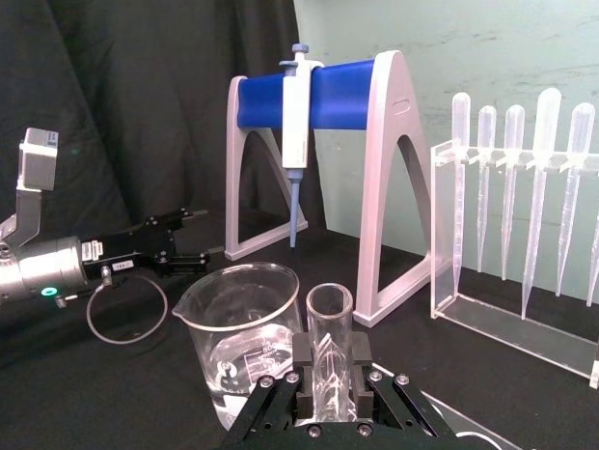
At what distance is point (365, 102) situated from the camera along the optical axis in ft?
1.27

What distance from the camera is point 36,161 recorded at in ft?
1.05

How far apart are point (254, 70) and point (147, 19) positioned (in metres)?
0.24

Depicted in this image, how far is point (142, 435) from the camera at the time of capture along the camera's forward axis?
1.078ft

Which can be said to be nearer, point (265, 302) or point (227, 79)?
point (265, 302)

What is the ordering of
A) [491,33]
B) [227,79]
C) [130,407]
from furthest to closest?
[227,79]
[491,33]
[130,407]

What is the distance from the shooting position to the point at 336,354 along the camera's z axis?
13.9 centimetres

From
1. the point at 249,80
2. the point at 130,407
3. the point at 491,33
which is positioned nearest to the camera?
the point at 130,407

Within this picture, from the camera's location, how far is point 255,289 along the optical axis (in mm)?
343

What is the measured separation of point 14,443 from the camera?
340 mm

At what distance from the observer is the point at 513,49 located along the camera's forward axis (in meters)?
0.62

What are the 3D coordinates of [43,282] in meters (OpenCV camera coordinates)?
(-0.261, 0.059, 0.385)

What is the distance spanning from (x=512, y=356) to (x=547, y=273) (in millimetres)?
446

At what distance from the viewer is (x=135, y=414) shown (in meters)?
0.35

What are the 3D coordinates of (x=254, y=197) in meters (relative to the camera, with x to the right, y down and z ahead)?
(-0.117, -0.071, 0.986)

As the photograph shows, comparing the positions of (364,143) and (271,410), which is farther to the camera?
(364,143)

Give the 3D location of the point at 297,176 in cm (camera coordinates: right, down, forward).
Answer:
(-0.2, -5.8, 45.4)

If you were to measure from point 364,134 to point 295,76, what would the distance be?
507 millimetres

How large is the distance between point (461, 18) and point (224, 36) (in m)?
0.49

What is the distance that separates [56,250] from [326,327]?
36.9 cm

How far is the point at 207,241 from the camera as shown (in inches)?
27.71

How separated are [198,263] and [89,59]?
0.56m

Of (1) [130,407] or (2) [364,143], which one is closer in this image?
(1) [130,407]
